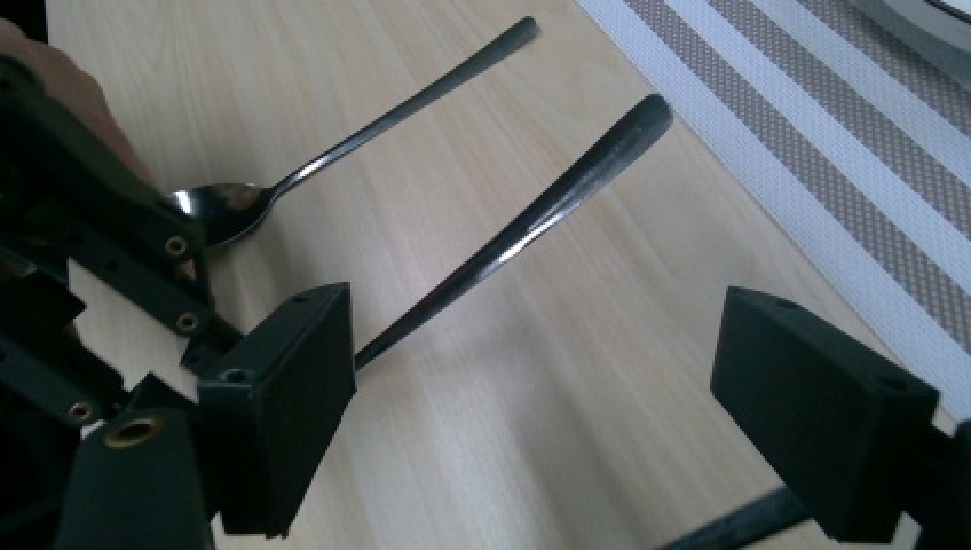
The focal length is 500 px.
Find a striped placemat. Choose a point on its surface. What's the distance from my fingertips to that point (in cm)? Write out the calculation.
Where the fingertips would meet: pixel (524, 303), depth ≈ 11.2 cm
Striped placemat: pixel (827, 115), depth ≈ 16.2 cm
Ahead = object depth - fingertip depth = 16.2 - 11.2 = 5.0 cm
Right of the fingertips ≈ 10.4 cm
Down from the fingertips ≈ -5.9 cm
Distance = sqrt(ahead^2 + right^2 + down^2) = sqrt(5.0^2 + 10.4^2 + (-5.9)^2) = 13.0 cm
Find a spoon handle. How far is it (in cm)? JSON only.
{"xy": [520, 33], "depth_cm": 20.8}
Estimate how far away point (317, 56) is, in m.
0.241
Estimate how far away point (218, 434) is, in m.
0.061
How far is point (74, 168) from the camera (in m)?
0.124
